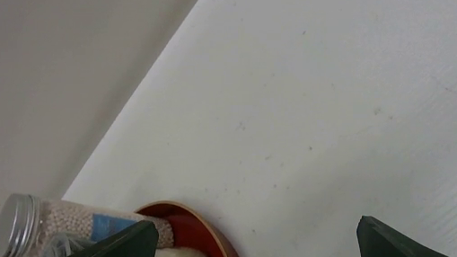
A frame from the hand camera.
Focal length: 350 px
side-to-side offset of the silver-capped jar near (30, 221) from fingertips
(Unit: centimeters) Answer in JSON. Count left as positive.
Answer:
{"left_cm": 18.5}
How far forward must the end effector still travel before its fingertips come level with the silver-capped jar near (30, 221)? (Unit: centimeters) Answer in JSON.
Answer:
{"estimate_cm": 7.5}
